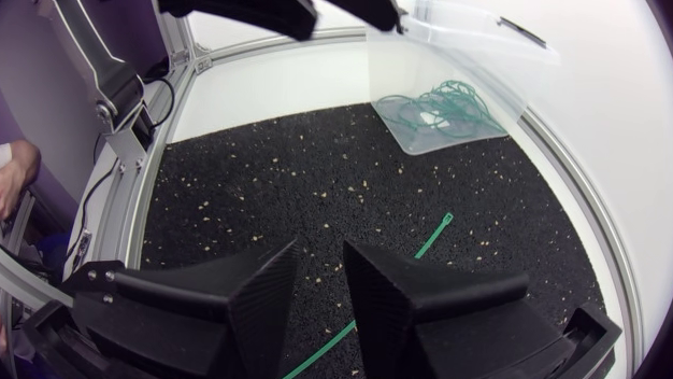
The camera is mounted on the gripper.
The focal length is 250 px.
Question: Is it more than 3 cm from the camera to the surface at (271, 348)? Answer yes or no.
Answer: Yes

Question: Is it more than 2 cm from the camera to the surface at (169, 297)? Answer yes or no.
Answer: Yes

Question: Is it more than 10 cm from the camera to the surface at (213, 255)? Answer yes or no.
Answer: Yes

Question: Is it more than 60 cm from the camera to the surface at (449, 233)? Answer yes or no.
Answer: No

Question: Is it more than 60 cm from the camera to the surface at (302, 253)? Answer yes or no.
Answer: No

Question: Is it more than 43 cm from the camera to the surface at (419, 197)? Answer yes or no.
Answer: No

